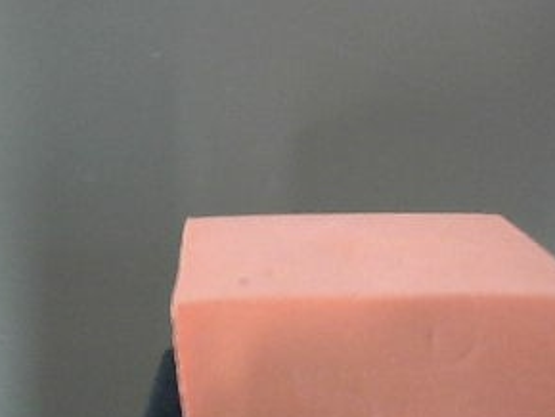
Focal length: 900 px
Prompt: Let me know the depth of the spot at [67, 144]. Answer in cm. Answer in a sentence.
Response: The spot at [67, 144] lies at roughly 23.7 centimetres from the camera.

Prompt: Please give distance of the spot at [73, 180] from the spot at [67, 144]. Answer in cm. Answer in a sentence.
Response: The direct distance between the spot at [73, 180] and the spot at [67, 144] works out to 1.0 centimetres.

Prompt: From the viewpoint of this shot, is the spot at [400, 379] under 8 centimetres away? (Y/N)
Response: N

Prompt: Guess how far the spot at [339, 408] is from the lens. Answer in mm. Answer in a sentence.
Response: The spot at [339, 408] sits 126 millimetres from the camera.

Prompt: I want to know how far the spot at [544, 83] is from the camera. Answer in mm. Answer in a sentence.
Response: The spot at [544, 83] lies at roughly 234 millimetres from the camera.

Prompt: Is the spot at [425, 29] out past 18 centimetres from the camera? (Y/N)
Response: Y

